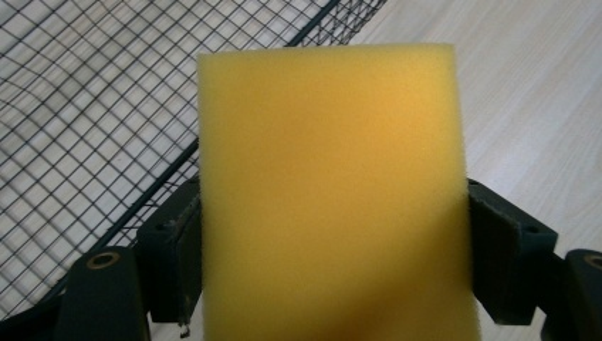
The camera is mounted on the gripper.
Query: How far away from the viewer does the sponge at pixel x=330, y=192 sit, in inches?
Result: 2.7 inches.
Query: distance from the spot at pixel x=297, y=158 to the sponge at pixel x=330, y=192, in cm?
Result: 1.1 centimetres.
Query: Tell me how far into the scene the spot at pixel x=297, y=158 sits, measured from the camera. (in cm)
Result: 6.9 centimetres.
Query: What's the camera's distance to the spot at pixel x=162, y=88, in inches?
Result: 8.5 inches.
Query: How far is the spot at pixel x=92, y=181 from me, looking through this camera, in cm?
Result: 20.5 centimetres.
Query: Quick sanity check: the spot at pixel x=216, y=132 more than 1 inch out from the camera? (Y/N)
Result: Y.
